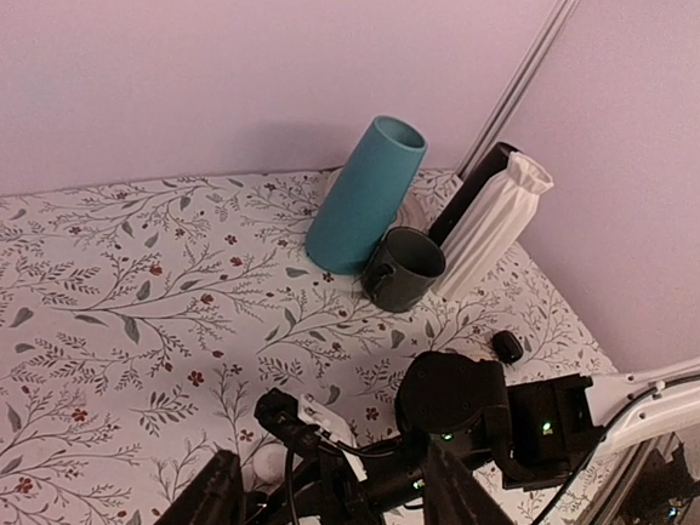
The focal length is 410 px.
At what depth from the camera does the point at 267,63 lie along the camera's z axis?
0.524m

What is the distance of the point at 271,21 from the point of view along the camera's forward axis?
18.73 inches

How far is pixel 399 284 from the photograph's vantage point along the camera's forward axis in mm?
518

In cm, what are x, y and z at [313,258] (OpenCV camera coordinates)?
(-5.0, -0.5, 57.1)

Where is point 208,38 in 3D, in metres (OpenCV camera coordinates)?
(-0.177, -0.283, 0.449)

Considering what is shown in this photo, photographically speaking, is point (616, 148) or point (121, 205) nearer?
point (121, 205)

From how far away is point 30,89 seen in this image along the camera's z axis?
1.181ft

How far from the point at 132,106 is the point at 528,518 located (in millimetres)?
727

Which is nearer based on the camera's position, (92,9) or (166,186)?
(92,9)

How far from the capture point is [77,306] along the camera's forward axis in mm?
388

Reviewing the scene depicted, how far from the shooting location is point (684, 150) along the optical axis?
1.870ft

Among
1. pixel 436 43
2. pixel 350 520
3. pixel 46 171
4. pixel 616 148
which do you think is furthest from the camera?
pixel 616 148

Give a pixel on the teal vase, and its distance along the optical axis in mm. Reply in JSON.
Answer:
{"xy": [365, 195], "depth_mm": 484}

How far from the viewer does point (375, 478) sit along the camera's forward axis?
270mm

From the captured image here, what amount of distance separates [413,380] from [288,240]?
363 millimetres

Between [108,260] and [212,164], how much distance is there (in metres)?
0.238

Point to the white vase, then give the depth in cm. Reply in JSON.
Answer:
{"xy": [493, 223], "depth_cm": 53.0}

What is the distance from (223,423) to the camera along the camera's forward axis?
37.6cm

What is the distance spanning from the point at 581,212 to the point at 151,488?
86.4 centimetres
